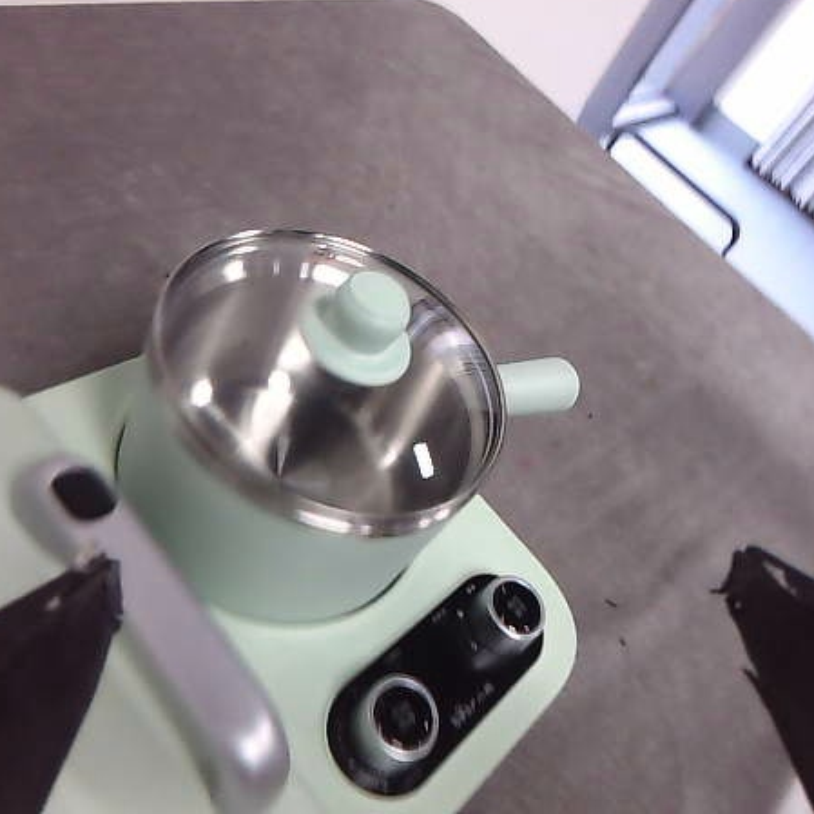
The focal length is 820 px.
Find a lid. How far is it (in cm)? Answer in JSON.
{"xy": [327, 383], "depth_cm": 33.4}
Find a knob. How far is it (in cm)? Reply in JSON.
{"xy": [396, 722], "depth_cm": 33.9}
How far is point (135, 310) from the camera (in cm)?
51.0
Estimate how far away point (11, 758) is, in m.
0.097
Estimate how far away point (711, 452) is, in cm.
67.2
